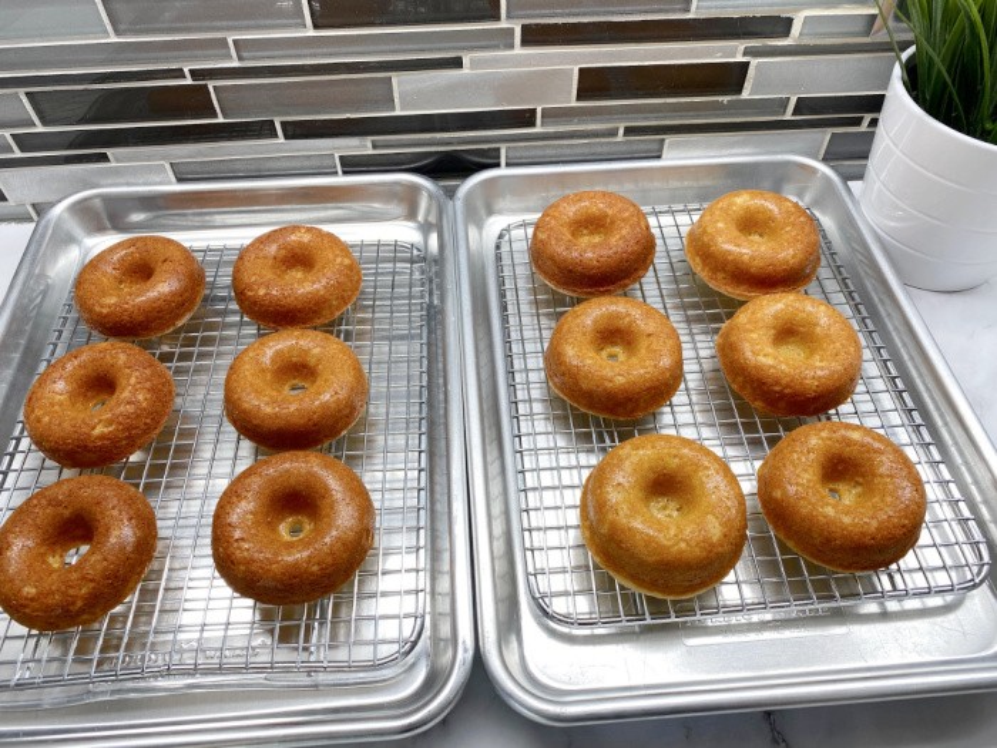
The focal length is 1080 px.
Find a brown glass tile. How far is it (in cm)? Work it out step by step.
Position in the image: (325, 69)
Opposite edges: (191, 74), (462, 63)
Size in the image = √((462 - 191)² + (74 - 63)²) = 271 px
Actual size ≈ 17.6 cm
Distance from the camera = focal length × actual size / size in the image = 1080 × 17.6 / 271 = 70.1 cm
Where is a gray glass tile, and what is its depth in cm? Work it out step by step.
Position in the image: (375, 43)
Opposite edges: (235, 49), (514, 37)
Size in the image = √((514 - 235)² + (49 - 37)²) = 279 px
Actual size ≈ 17.9 cm
Distance from the camera = focal length × actual size / size in the image = 1080 × 17.9 / 279 = 69.3 cm
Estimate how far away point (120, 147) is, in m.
0.733
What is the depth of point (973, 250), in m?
0.689
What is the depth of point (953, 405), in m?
0.646
